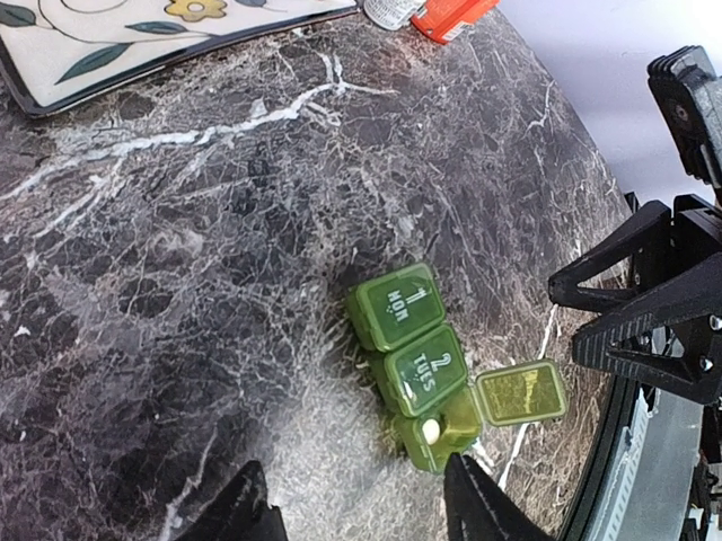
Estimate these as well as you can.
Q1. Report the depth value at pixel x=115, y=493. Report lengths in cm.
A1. Approx. 10cm

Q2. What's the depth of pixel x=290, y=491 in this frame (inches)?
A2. Approx. 5in

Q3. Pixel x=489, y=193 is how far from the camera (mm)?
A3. Approx. 254mm

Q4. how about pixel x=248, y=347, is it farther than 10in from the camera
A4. No

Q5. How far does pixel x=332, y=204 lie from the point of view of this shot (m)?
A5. Approx. 0.18m

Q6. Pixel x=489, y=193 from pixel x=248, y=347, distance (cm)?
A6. Approx. 19cm

